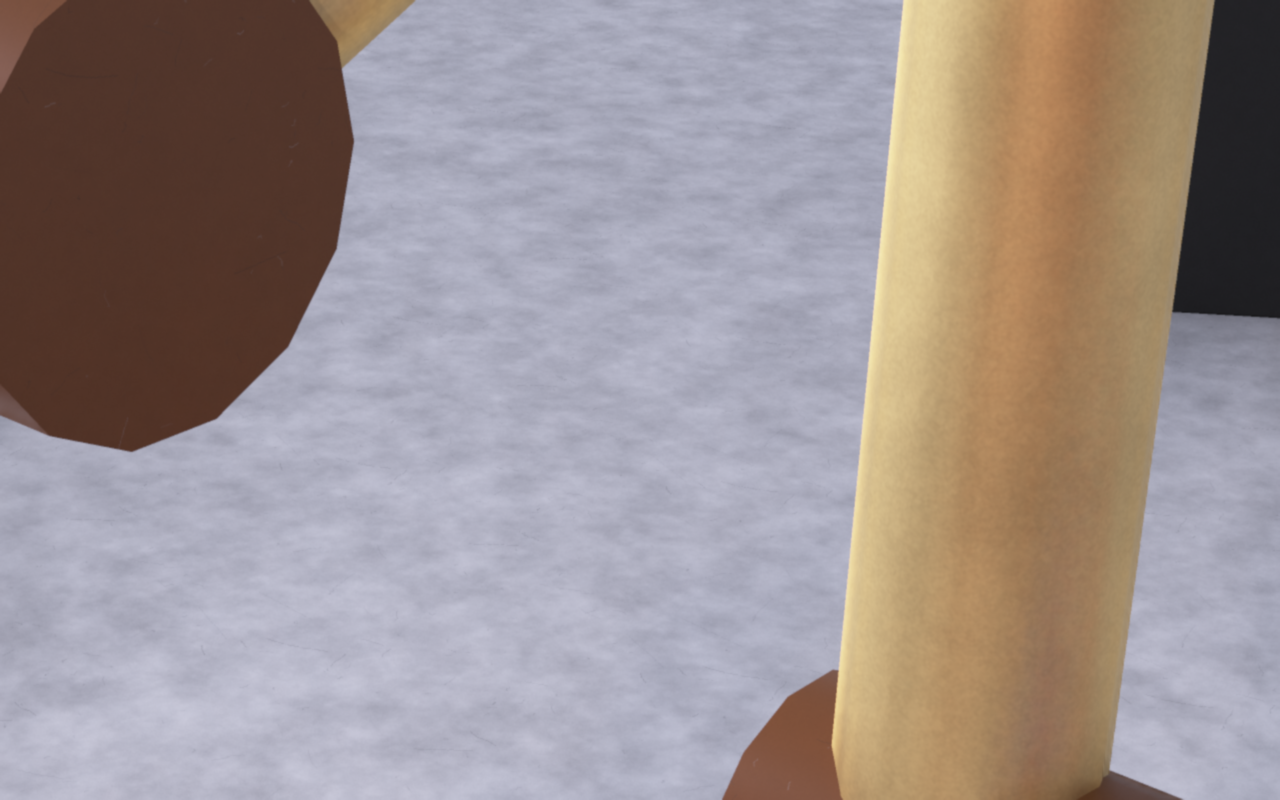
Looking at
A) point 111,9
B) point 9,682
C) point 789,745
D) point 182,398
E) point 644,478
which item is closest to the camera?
point 111,9

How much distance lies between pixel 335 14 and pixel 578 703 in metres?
2.292

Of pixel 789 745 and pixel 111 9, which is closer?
pixel 111 9

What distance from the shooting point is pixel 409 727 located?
256.4 cm

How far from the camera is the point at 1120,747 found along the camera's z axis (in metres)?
2.577

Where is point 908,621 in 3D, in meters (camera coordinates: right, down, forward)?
(0.041, 0.034, 0.456)

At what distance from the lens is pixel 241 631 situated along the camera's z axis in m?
2.714

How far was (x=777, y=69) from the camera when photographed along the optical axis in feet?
14.401

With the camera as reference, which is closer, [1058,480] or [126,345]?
[126,345]

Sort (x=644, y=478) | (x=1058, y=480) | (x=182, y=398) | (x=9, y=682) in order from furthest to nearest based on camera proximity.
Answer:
(x=644, y=478)
(x=9, y=682)
(x=1058, y=480)
(x=182, y=398)

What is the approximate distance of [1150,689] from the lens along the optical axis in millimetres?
2676

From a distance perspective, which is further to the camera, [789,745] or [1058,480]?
[789,745]

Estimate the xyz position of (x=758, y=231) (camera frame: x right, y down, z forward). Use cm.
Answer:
(15.0, -21.3, 374.5)

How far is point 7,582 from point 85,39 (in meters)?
2.542

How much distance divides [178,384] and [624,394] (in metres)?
2.913

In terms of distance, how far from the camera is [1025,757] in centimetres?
45.9

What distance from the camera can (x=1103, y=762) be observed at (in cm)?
47.1

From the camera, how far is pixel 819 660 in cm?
270.3

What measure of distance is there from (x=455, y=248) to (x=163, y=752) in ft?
4.103

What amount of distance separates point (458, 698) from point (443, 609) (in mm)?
170

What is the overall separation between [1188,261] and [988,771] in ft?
10.218

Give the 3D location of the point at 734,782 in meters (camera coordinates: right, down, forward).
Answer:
(0.016, 0.063, 0.487)

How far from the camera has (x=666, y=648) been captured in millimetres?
2714
